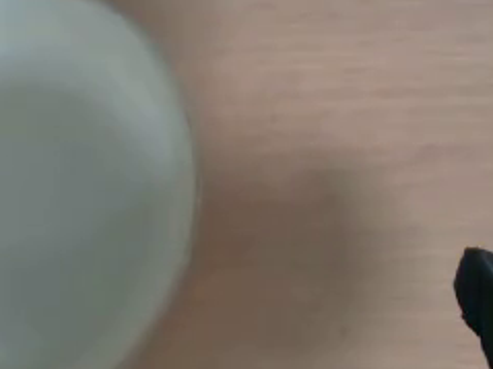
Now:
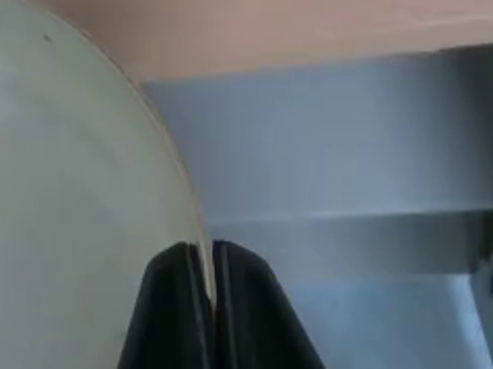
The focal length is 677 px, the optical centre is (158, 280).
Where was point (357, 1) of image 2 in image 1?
out of view
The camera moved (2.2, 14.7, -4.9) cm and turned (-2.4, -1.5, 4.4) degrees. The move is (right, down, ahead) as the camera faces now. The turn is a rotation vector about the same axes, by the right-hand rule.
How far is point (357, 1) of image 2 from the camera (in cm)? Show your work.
In image 1: out of view, so can't triangulate
Estimated depth ≈ 20.8 cm
